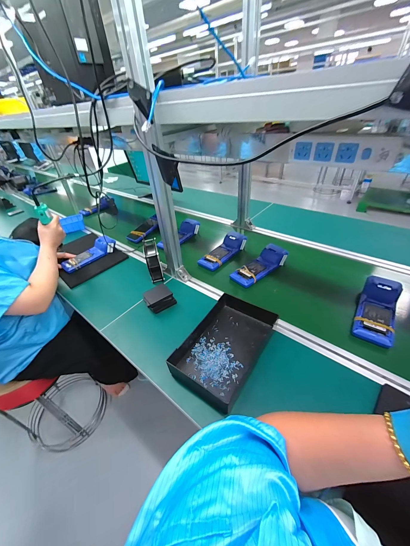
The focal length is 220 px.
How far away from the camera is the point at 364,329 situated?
57.0 cm

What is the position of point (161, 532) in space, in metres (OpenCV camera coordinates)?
(-0.036, 0.214, 0.176)

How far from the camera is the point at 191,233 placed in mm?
1023

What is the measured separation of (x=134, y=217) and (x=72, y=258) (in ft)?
2.23

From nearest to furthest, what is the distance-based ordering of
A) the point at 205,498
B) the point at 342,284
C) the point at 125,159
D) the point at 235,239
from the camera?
the point at 205,498, the point at 342,284, the point at 235,239, the point at 125,159

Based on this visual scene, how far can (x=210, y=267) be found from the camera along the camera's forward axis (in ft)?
2.69

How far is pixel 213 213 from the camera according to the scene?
5.698 ft

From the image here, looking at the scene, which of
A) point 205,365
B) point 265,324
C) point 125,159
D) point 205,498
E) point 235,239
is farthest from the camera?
point 125,159

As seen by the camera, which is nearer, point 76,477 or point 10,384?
point 10,384

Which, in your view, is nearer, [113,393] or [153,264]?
[153,264]

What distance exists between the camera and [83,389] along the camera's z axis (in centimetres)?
128.1

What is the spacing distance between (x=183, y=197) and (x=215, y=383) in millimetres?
1500

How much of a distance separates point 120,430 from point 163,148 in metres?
1.30

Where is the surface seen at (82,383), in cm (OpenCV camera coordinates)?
(-73.4, 66.0, 128.2)

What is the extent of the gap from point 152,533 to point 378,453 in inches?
9.49

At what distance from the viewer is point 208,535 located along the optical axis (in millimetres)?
165

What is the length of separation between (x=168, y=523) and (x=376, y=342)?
56.9 cm

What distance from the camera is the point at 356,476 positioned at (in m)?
0.25

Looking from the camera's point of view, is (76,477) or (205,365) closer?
(205,365)

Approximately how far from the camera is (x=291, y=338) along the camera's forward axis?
1.877 feet

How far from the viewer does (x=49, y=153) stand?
2.11m

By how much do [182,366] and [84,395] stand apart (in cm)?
112.6

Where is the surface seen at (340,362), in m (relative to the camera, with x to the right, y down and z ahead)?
(0.305, 0.205, 0.520)
